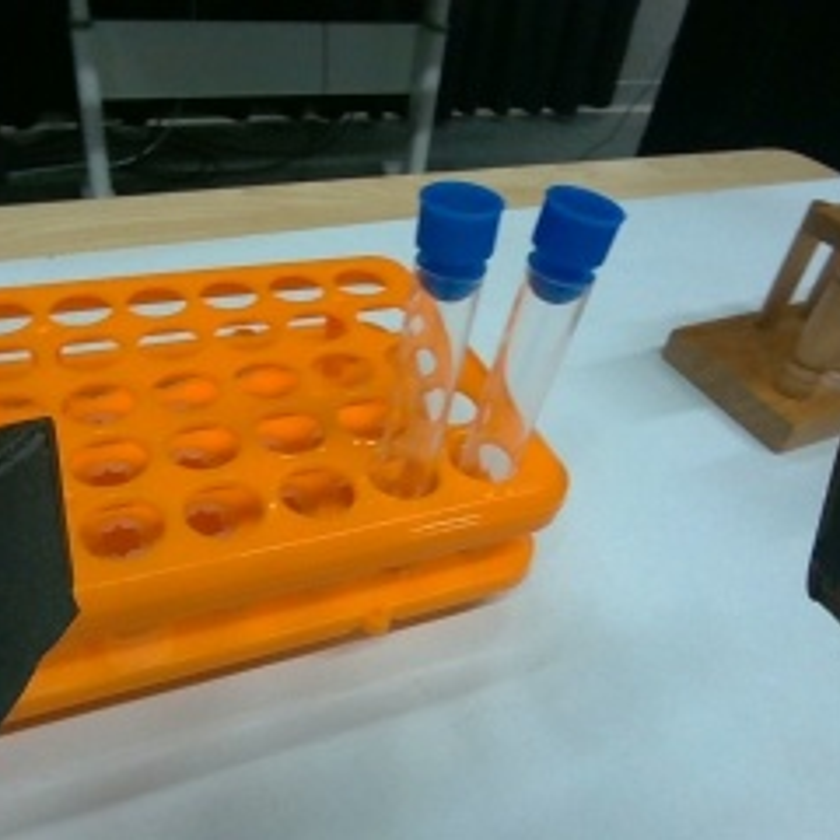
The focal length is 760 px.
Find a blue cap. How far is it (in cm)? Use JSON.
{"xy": [463, 204], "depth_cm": 14.3}
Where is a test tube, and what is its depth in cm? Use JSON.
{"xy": [582, 218], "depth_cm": 14.5}
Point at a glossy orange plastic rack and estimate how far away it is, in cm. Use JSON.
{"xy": [211, 376], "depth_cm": 21.1}
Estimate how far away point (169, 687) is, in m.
0.191
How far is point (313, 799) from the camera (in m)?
0.174
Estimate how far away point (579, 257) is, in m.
0.149
